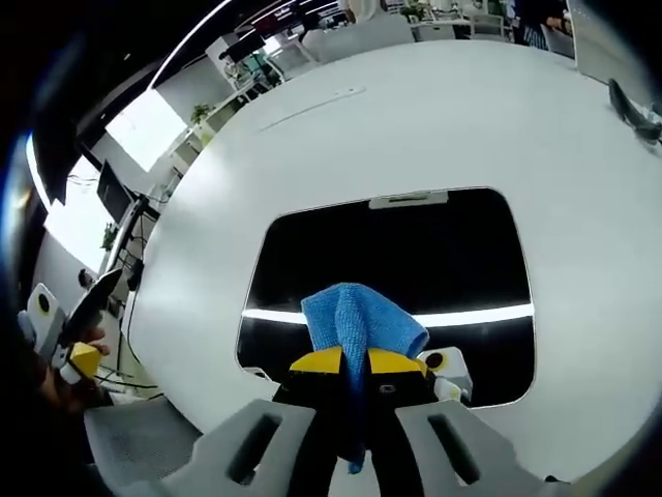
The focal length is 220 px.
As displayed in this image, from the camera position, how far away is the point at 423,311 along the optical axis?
0.13 meters

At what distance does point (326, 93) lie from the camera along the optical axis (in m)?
0.40

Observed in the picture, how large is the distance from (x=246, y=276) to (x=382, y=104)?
316 millimetres

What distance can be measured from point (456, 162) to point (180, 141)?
235.26 inches

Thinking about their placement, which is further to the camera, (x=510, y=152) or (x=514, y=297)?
(x=510, y=152)

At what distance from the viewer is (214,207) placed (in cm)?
32.0

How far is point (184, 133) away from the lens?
3721 millimetres

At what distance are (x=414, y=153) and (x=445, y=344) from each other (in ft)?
0.60

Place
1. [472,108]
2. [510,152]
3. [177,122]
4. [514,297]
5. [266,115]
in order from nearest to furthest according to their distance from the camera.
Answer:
[514,297], [510,152], [472,108], [266,115], [177,122]

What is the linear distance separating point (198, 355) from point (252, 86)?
15.721 ft

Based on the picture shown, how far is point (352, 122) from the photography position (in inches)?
11.04

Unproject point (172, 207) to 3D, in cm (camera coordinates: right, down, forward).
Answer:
(-49.4, -13.2, 48.2)

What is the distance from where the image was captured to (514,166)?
15.1 centimetres

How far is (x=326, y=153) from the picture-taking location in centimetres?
26.1

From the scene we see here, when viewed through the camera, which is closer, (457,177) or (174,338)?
(457,177)

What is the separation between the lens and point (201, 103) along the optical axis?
11.631 feet

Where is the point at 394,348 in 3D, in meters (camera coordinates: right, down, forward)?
(0.028, 0.052, 0.108)

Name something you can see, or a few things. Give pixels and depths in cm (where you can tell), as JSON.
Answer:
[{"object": "cleaning cloth", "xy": [361, 323], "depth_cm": 11.1}, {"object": "white table", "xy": [311, 145], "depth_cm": 28.6}, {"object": "mirror", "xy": [393, 264]}]
